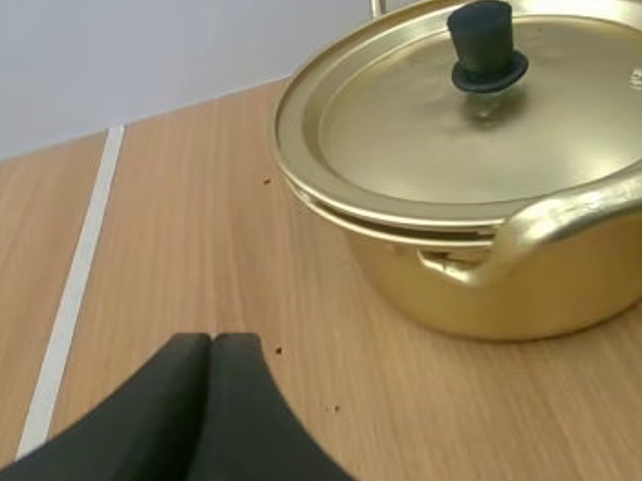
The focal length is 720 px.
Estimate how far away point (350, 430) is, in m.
0.246
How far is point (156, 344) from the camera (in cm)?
30.5
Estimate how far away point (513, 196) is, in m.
0.214
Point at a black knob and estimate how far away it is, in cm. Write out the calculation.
Pixel: (483, 46)
Edge pixels: (481, 0), (493, 92)
Span in pixels = √((493 - 481)² + (92 - 0)²) = 93 px
Real span ≈ 3.3 cm
Distance from the camera = focal length × real span / span in pixels = 720 × 3.3 / 93 = 25.5 cm
